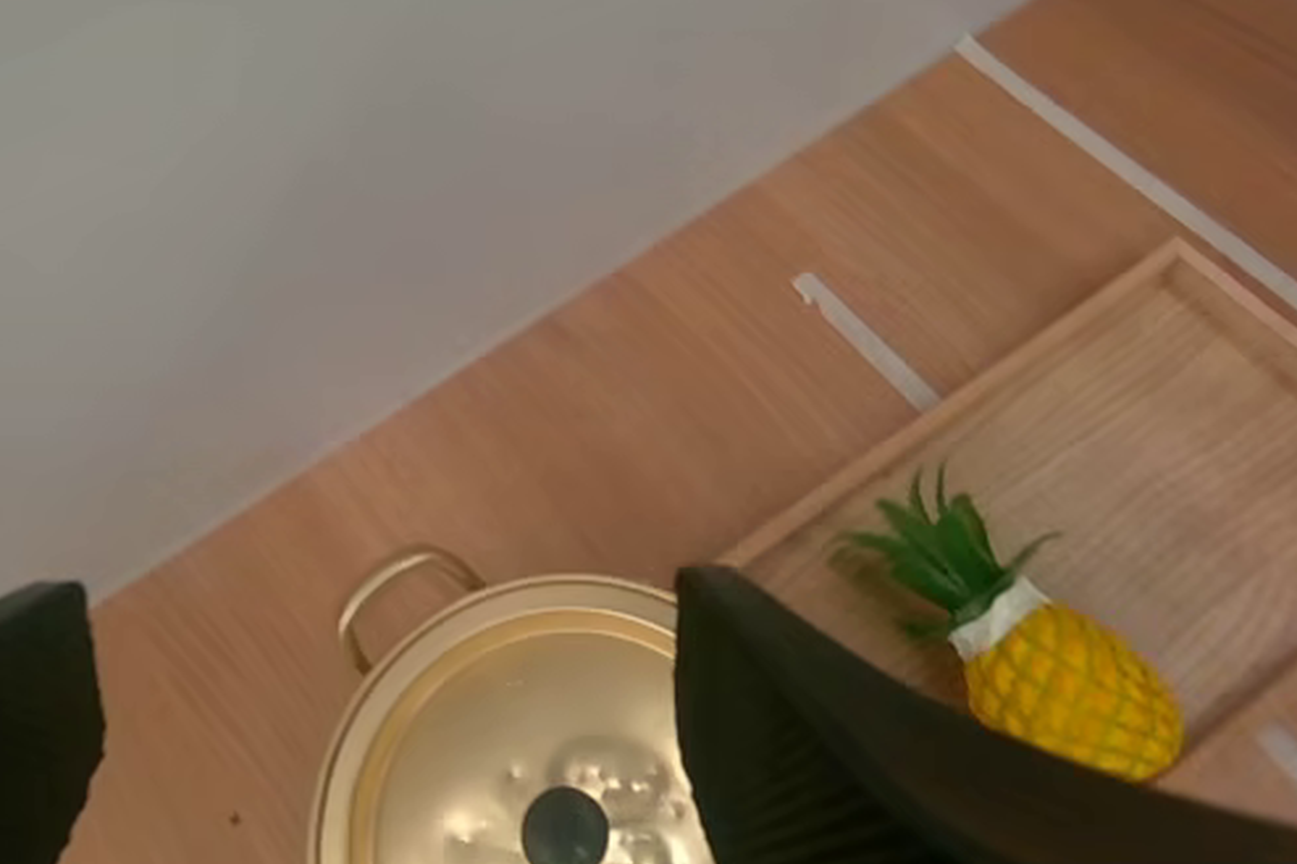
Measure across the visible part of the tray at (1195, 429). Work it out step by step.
Physical size ~ 15.6 cm
Edge pixels: (969, 381), (1211, 727)
Apparent size = sqrt((1211 - 969)**2 + (727 - 381)**2) = 422 px
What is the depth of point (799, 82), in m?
0.470
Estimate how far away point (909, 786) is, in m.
0.066
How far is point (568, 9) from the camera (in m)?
0.340
